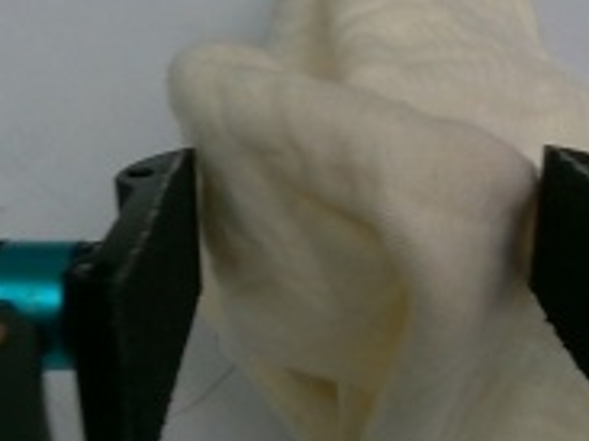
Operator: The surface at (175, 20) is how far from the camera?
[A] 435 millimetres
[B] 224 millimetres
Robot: [B] 224 millimetres
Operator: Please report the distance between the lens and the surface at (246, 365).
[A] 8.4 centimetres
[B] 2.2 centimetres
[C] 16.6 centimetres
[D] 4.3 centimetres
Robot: [C] 16.6 centimetres
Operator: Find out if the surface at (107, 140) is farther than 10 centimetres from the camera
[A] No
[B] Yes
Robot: [B] Yes
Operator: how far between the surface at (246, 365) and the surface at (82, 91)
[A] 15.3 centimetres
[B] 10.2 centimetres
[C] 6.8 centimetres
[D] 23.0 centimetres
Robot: [B] 10.2 centimetres
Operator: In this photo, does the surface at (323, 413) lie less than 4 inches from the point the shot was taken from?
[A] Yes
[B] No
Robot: [B] No
